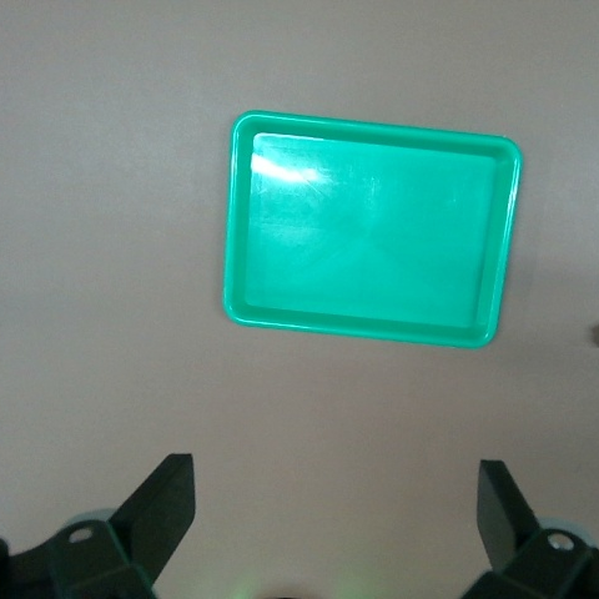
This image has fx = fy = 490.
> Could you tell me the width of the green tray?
33.7 centimeters
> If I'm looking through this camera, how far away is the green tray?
60.0 centimeters
